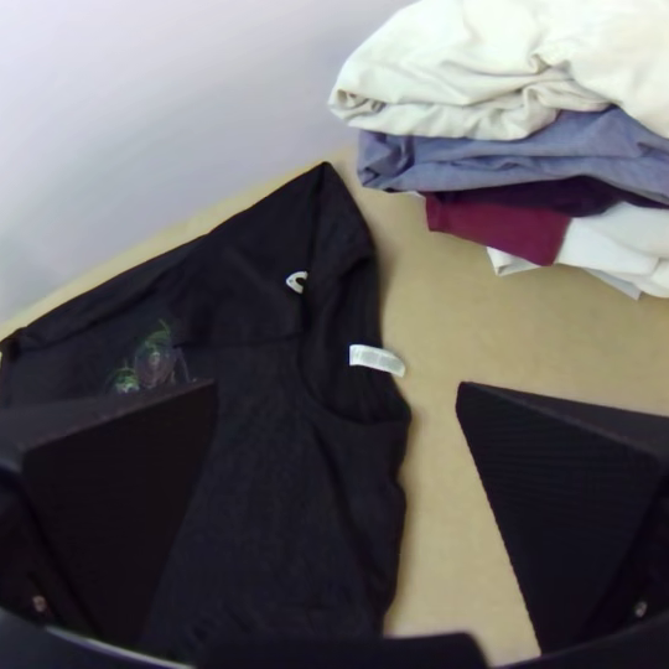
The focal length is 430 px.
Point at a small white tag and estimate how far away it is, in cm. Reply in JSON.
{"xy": [367, 356], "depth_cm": 34.7}
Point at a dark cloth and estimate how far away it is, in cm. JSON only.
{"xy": [524, 231], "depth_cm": 30.4}
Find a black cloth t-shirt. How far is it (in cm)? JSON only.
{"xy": [280, 570], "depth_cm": 28.2}
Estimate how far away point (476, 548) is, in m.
0.248
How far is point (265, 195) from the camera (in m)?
0.521
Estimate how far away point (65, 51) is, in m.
0.382
